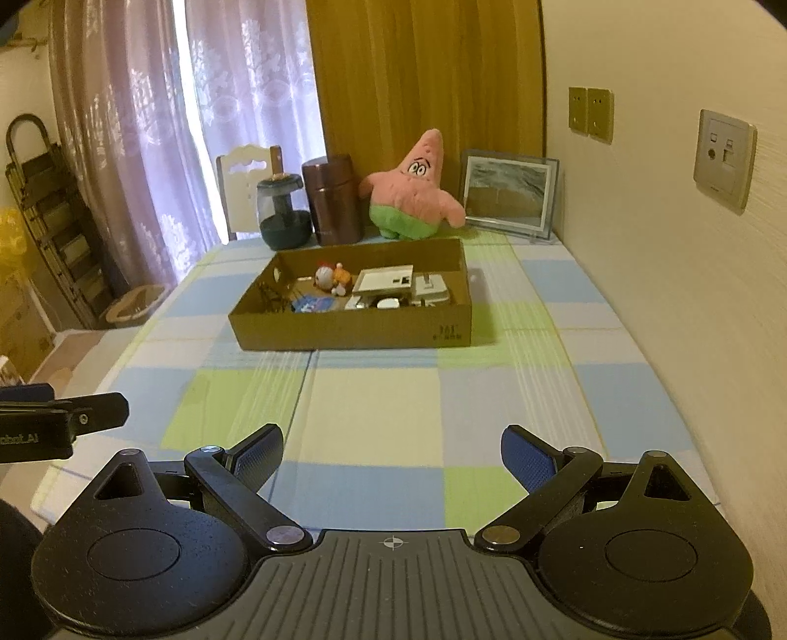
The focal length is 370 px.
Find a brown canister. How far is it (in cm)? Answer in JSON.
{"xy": [329, 178], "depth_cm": 69.9}
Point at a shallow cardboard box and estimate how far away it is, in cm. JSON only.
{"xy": [260, 330], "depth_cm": 49.3}
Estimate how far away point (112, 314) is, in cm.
171.3
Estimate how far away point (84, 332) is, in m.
1.18
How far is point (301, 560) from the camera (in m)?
0.05
